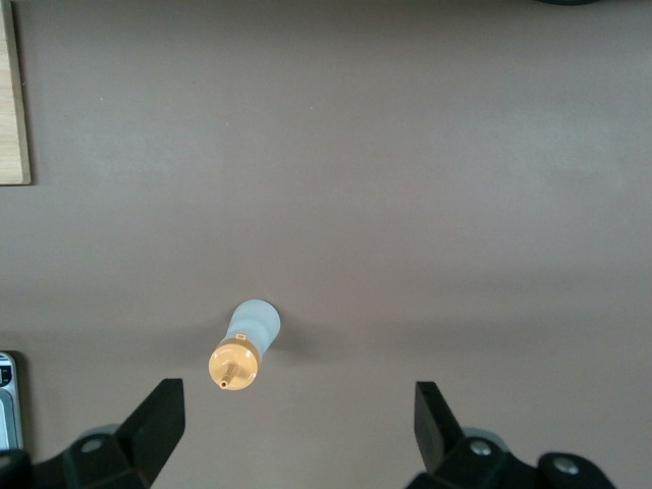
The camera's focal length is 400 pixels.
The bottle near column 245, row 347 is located 275 millimeters from the end effector's fingertips.
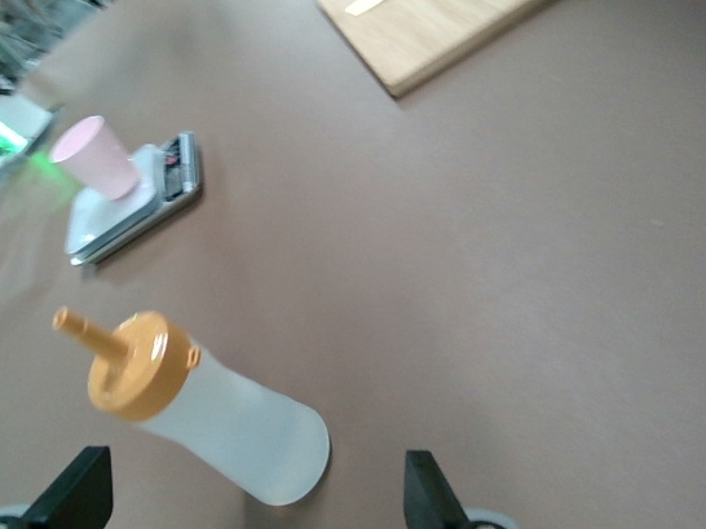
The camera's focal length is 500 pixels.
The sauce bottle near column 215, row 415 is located 100 millimeters from the end effector's fingertips.
